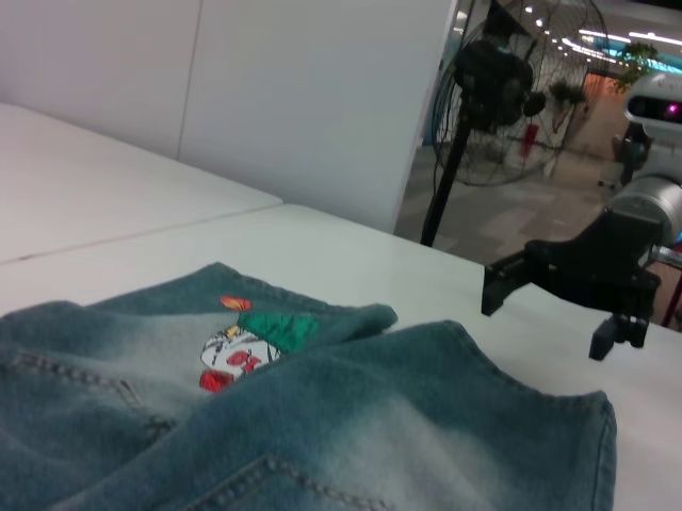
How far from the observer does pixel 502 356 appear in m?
0.590

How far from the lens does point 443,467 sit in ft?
1.255

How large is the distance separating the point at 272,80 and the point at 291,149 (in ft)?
0.366

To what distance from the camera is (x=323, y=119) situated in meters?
1.011

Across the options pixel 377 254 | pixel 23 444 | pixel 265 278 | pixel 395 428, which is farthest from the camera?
pixel 377 254

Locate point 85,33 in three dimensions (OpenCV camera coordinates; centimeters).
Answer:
(-42.5, -38.7, 112.5)

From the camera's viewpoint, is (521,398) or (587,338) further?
(587,338)

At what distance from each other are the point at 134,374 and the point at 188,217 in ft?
1.320

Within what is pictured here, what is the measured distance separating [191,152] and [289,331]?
26.25 inches

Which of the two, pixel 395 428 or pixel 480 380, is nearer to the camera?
pixel 395 428

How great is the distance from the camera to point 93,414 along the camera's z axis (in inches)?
14.05

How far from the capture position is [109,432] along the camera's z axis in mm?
348

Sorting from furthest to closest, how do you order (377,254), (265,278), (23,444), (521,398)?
(377,254) > (265,278) > (521,398) > (23,444)

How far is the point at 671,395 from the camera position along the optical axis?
23.16 inches

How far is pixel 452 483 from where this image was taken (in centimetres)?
37.1

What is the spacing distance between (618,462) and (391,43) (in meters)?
0.686

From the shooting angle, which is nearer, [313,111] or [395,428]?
[395,428]

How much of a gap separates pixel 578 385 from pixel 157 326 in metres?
0.357

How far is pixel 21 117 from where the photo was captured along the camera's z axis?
1.126 metres

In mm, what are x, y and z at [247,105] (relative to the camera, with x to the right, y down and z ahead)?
(-139, -248, 1051)

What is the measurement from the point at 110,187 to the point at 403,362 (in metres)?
0.513

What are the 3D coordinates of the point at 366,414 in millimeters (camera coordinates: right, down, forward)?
(20, 97, 404)

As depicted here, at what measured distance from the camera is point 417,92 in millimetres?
955
